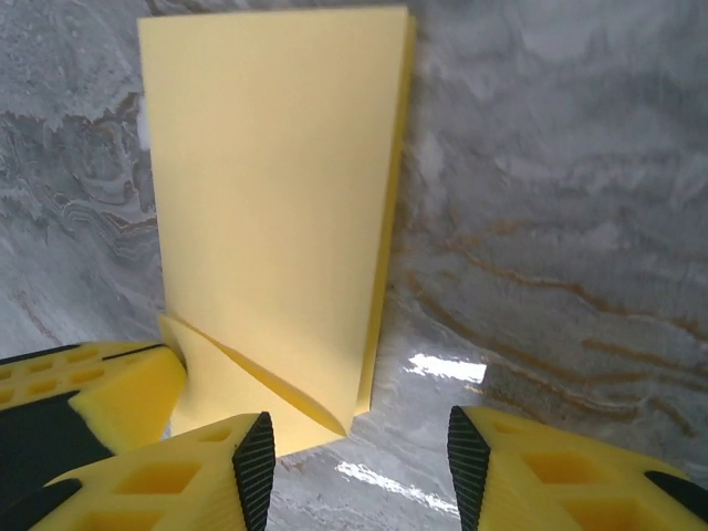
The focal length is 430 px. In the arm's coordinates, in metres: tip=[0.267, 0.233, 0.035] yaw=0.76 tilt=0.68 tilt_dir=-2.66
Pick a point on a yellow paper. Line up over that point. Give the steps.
Yellow paper: pixel (277, 110)
Where the gripper would land: (411, 386)
Error right in the image ≈ -0.036 m
Error up in the image ≈ 0.068 m
Image right, in the arm's axes = (cos(yaw), sin(yaw)) = (cos(0.76), sin(0.76)) = (0.725, 0.689)
Image up, in the arm's axes = (-sin(yaw), cos(yaw)) = (-0.689, 0.725)
Move = error right · image right + error up · image up = -0.036 · (0.725, 0.689) + 0.068 · (-0.689, 0.725) = (-0.073, 0.024) m
Goal = tip + move = (0.267, 0.233) + (-0.073, 0.024) = (0.194, 0.257) m
Length of the move = √((-0.073)² + 0.024²) = 0.077 m
Lined up to begin with (within 0.02 m)? 0.077 ≥ 0.02, so no
